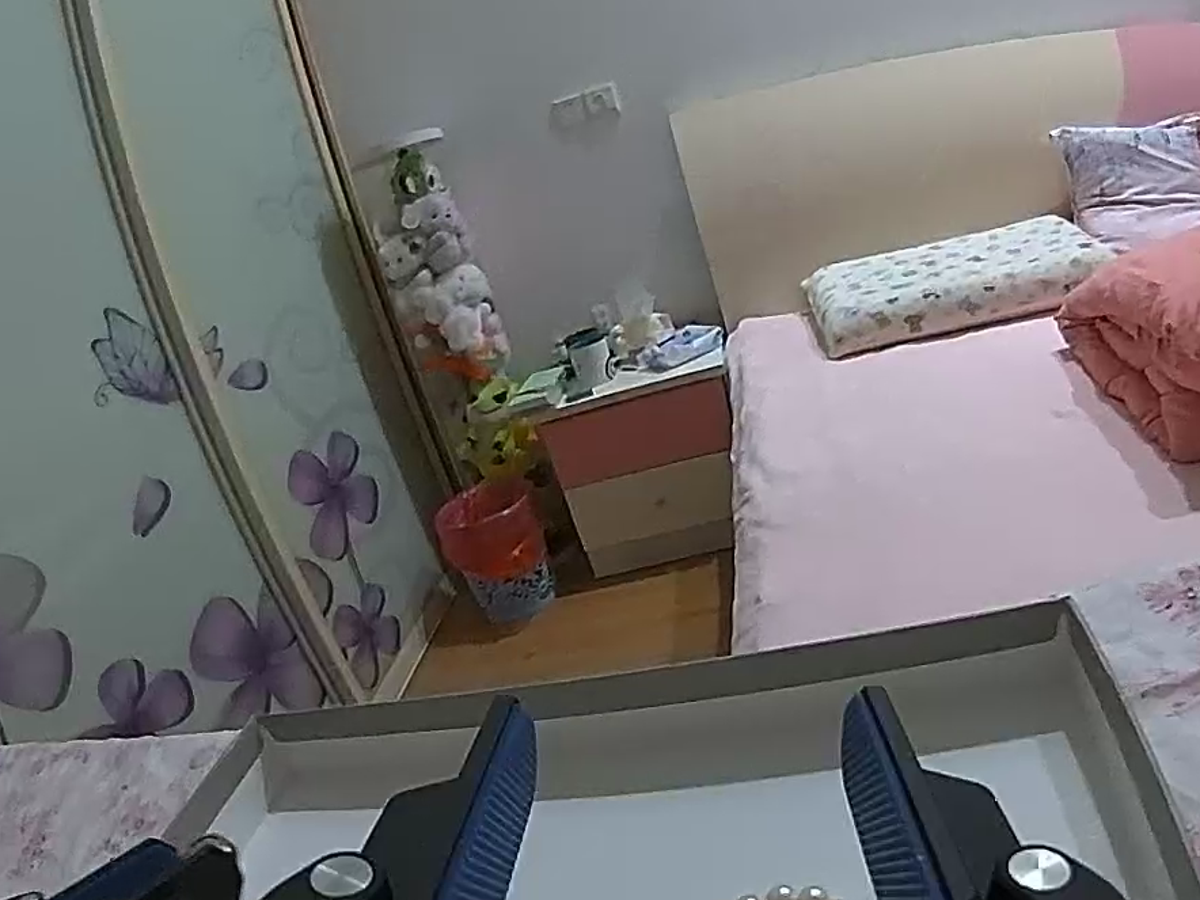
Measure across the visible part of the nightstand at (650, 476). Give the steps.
Real size ≈ 45.8 cm
Opposite edges: (625, 372), (670, 559)
Apparent size = √((670 - 625)² + (559 - 372)²) = 192 px
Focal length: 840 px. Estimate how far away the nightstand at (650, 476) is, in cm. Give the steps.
Depth = focal length · real size / apparent size = 840 · 45.8 / 192 = 200.4 cm
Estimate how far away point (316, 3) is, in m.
1.819
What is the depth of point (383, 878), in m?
0.076
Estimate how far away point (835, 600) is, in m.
0.912
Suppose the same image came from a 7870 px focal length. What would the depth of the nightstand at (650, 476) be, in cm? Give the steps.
Depth = focal length · real size / apparent size = 7870 · 45.8 / 192 = 1877.3 cm
